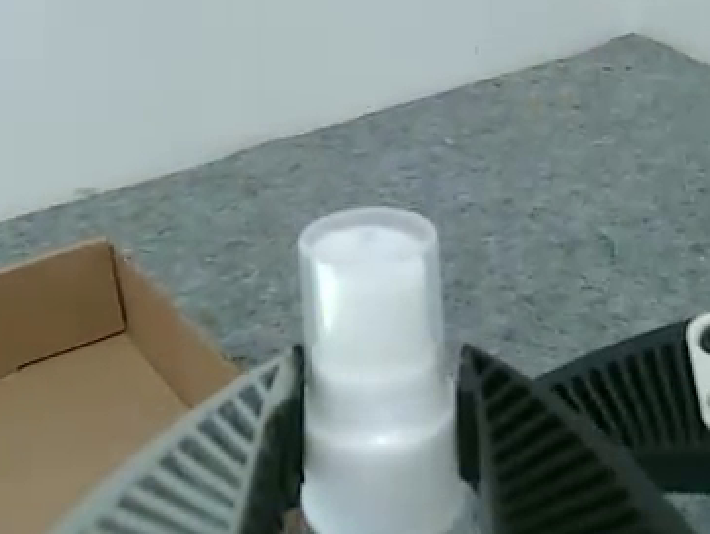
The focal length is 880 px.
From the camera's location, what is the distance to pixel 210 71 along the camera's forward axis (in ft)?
1.879

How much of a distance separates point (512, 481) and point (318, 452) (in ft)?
0.125

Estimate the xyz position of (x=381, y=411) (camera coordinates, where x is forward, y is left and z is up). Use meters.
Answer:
(0.125, -0.004, -0.020)

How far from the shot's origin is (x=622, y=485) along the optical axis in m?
0.093

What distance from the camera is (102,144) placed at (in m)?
0.558

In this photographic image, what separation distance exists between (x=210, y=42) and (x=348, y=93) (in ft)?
0.410

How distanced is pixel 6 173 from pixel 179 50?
0.410 ft

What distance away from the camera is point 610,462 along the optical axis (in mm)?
97

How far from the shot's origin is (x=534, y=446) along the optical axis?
0.104 m

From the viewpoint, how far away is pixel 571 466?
0.323 ft

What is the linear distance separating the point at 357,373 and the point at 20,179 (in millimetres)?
467

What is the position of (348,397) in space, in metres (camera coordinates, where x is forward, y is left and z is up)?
(0.124, 0.001, -0.018)

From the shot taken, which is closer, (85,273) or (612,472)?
(612,472)

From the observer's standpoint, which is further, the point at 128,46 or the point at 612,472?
the point at 128,46

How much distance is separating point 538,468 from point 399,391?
2.9 centimetres

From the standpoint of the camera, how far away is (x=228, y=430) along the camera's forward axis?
0.109m

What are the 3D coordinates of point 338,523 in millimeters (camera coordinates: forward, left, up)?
(134, 2, -38)

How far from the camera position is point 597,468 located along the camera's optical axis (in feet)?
0.317

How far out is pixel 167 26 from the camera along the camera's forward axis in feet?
1.772

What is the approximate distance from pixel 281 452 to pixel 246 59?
0.499 metres
